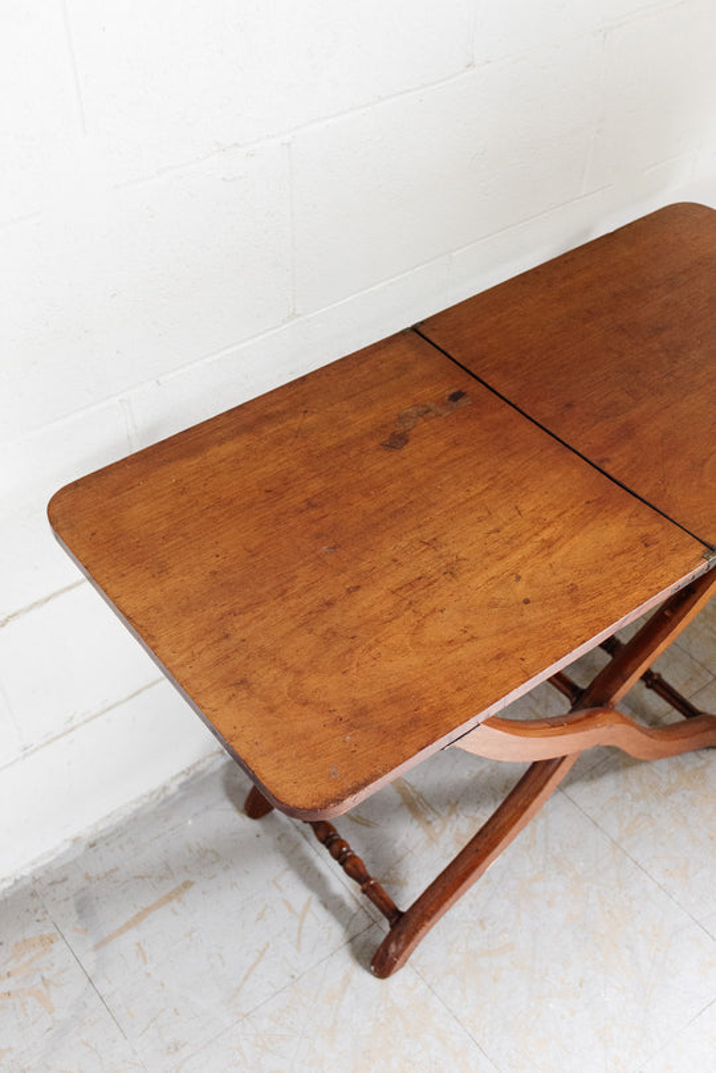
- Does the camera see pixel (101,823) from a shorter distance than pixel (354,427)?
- No.
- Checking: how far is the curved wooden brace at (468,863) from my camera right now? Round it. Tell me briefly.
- 1.9 m.
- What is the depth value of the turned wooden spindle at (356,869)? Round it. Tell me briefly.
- Maybe 1.9 m.
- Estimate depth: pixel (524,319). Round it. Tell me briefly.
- I'd estimate 1.8 m.
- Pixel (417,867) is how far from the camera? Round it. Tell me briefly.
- Somewhere near 2.0 m.
